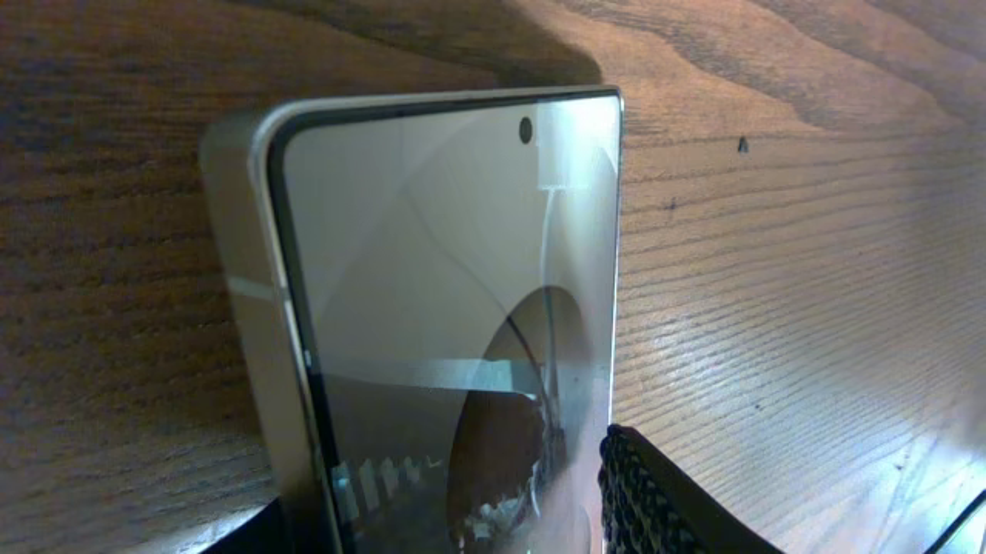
**Determine how far the end effector tips are from the phone. Reply in plain English.**
50 mm, roughly.

